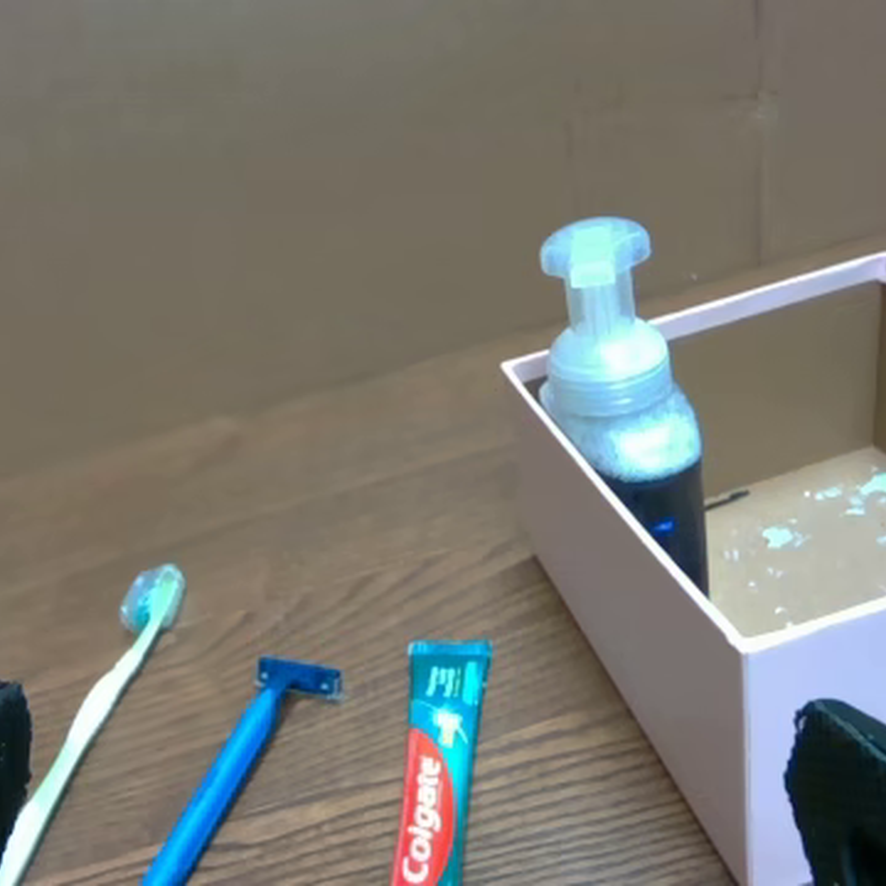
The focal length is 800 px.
Given the gripper's current pointing direction, how far ahead of the fingertips is the bottle?
[A] 4 inches
[B] 12 inches
[C] 7 inches

[C] 7 inches

Operator check: the toothbrush at pixel (153, 594) left or right of TCP?
[A] left
[B] right

[A] left

Looking at the image, does the bottle sit to the right of the end effector?
[A] Yes
[B] No

[A] Yes

Operator question: is the teal toothpaste tube on the right of the gripper?
[A] Yes
[B] No

[A] Yes

In the approach direction, what's the distance between the fingertips and the teal toothpaste tube?
[A] 2 inches
[B] 7 inches
[C] 3 inches

[B] 7 inches

